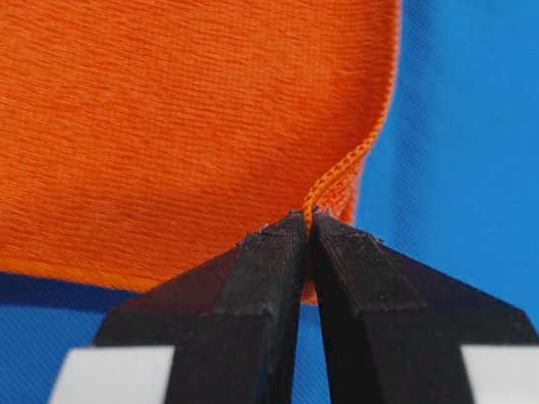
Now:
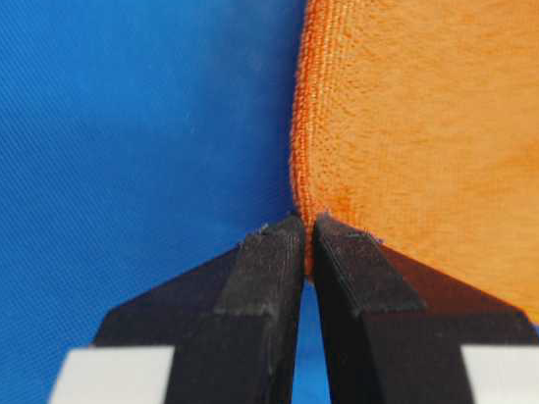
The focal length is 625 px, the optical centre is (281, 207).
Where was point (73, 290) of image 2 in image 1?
out of view
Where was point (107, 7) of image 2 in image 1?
out of view
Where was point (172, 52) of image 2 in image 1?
out of view
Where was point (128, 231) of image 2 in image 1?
out of view
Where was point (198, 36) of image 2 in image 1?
out of view
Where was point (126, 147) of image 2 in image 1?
out of view
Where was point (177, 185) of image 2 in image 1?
out of view
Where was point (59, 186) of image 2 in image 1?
out of view
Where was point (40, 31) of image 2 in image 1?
out of view
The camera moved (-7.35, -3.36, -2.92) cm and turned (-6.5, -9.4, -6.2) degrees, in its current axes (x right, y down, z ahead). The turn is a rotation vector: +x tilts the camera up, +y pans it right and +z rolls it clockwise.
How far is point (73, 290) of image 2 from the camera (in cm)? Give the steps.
Match in image 1: out of view, so can't triangulate
Depth: about 20.3 cm
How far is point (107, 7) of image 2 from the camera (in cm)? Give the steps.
Match in image 1: out of view, so can't triangulate
Depth: about 20.3 cm
